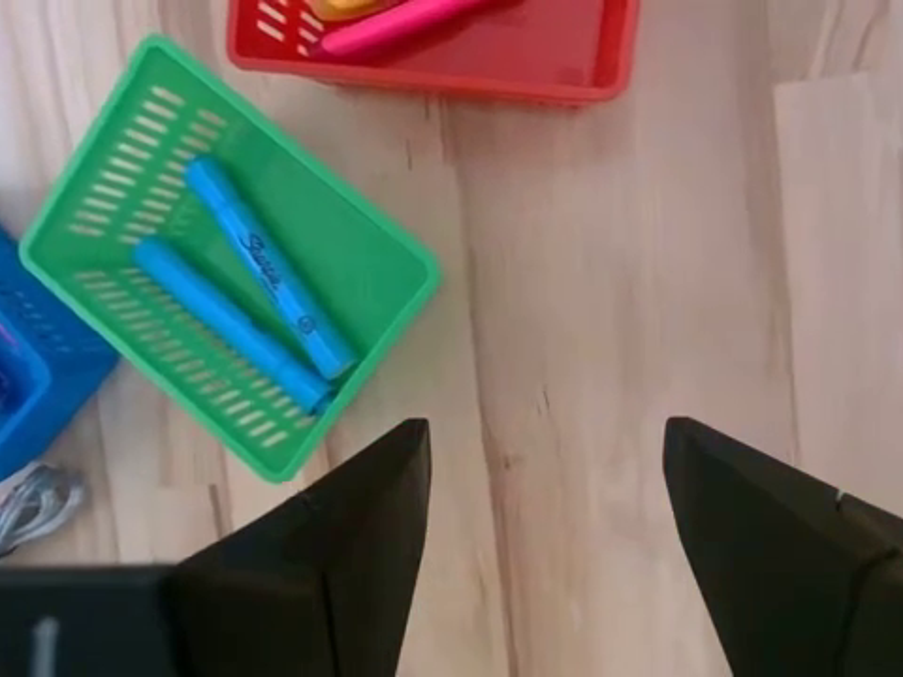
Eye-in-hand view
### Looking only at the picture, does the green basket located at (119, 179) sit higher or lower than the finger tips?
higher

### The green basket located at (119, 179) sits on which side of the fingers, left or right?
left

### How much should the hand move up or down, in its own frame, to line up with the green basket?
3.3 centimetres up

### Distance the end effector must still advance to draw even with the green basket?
around 17.4 centimetres

